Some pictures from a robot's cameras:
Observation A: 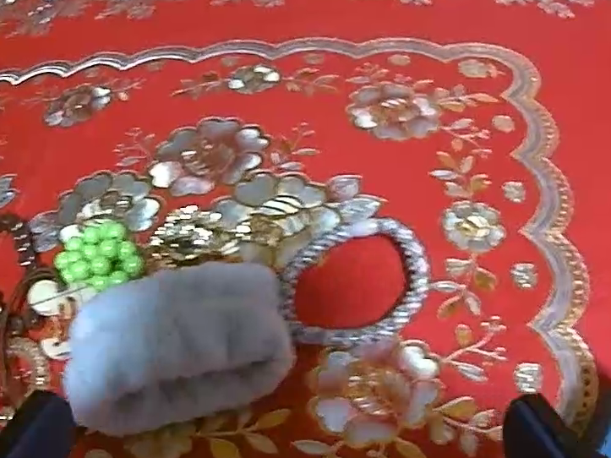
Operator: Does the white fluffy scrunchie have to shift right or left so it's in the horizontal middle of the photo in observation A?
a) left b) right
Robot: b
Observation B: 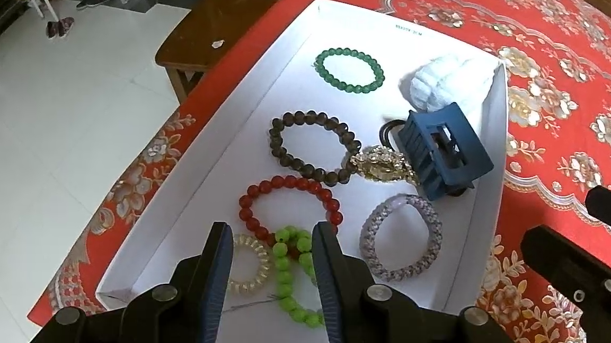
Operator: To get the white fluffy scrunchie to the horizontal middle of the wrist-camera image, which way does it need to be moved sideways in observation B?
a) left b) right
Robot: a
